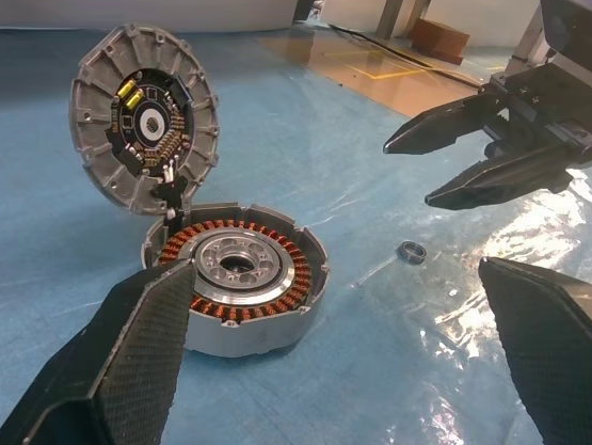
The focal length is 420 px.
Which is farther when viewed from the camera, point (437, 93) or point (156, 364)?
point (437, 93)

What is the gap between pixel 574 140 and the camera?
0.22 meters

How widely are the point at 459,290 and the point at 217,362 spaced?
177 millimetres

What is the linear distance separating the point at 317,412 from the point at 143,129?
164 mm

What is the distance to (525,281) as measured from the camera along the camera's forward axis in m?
0.09

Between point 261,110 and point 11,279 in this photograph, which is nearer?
point 11,279

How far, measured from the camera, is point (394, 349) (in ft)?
0.76

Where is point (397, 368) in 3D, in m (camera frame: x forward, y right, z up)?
(0.221, 0.054, -0.078)

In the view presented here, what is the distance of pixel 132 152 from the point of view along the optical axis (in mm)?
210

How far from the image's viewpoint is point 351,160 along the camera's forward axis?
17.20 inches

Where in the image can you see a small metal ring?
[413, 252]

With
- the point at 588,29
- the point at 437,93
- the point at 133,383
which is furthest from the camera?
the point at 437,93

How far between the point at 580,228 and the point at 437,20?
87.3 centimetres

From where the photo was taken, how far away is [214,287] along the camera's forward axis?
0.678 ft

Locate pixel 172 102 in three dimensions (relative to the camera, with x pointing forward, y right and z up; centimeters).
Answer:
(22.7, -6.7, 6.5)

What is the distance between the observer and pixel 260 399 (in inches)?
7.44

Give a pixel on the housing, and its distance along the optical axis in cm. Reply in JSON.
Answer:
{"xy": [235, 275], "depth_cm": 21.4}

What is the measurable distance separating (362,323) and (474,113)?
14.6cm

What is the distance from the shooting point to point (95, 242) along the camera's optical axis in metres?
0.25
